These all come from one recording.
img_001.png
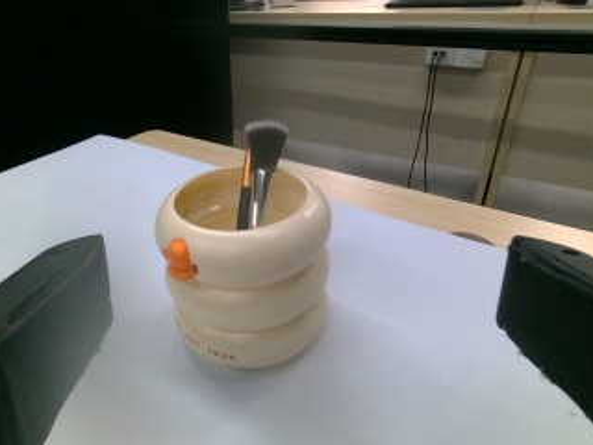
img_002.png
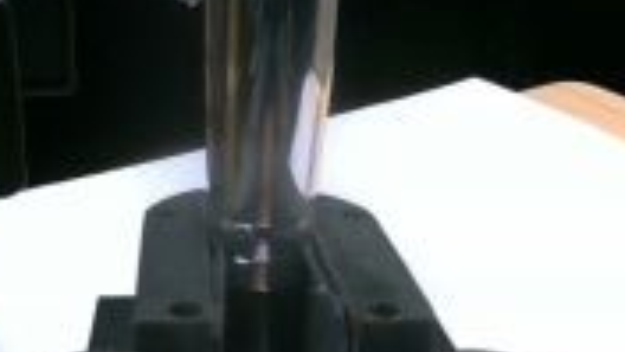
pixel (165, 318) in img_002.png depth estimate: 2.6 inches
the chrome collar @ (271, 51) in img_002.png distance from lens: 3.0 inches
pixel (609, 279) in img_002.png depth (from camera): 16.4 inches
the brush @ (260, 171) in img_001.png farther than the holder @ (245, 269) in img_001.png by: 2.1 inches
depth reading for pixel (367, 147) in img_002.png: 22.1 inches
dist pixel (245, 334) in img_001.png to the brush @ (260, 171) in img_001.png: 3.9 inches
